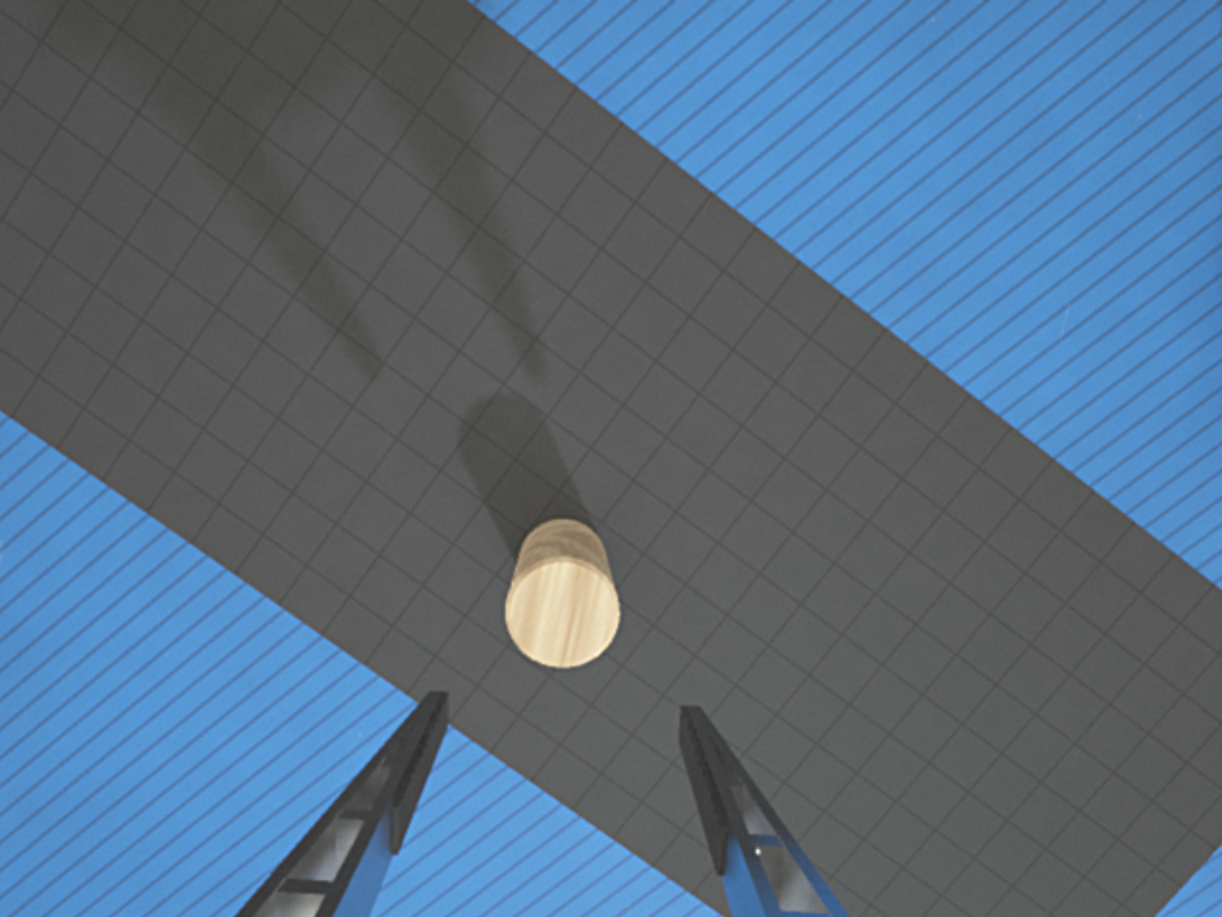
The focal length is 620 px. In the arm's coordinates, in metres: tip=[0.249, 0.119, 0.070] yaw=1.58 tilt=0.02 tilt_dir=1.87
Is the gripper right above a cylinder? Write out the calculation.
Cylinder: at (562, 595)
Where the gripper would land: (563, 645)
Offset right in the picture ~ -0.001 m
Offset up in the picture ~ 0.015 m
Picture right, in the arm's axes = (cos(yaw), sin(yaw)) = (cos(1.58), sin(1.58)) = (-0.009, 1.000)
Picture up, in the arm's axes = (-sin(yaw), cos(yaw)) = (-1.000, -0.009)
Move = offset right * picture right + offset up * picture up = -0.001 * (-0.009, 1.000) + 0.015 * (-1.000, -0.009) = (-0.015, -0.001) m
Goal = tip + move = (0.249, 0.119) + (-0.015, -0.001) = (0.234, 0.118) m
Distance to move = sqrt((-0.015)**2 + (-0.001)**2) = 0.015 m
Lined up (within 0.02 m)? 0.015 < 0.02, so yes
